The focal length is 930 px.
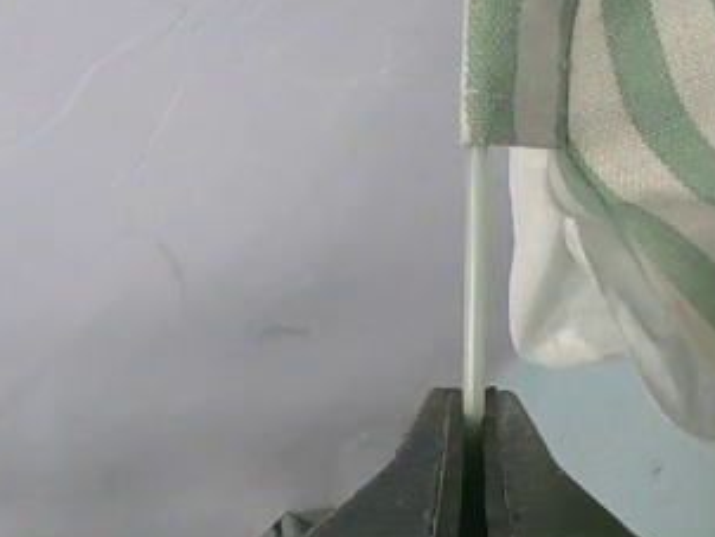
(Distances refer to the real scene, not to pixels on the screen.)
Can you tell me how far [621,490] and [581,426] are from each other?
66 mm

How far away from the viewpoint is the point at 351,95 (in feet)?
2.058

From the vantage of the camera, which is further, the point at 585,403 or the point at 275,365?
the point at 275,365

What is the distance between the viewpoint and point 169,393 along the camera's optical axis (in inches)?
27.43

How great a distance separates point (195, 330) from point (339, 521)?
1.963 ft

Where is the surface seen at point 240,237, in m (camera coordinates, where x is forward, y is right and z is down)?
(0.654, -0.078, -0.021)

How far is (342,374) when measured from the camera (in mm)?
716

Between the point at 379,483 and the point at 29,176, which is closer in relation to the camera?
the point at 379,483

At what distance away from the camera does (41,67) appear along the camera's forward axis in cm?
58.5

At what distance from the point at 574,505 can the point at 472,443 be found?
1.01 inches

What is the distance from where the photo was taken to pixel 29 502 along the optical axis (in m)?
0.714

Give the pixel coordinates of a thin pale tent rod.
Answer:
(472,277)

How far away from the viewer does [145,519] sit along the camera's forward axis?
2.426ft

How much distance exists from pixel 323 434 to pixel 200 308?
0.146 meters

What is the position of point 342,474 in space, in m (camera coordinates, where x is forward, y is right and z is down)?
(0.755, -0.011, 0.168)

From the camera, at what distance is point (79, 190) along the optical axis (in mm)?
621

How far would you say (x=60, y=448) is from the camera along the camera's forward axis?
2.293 ft
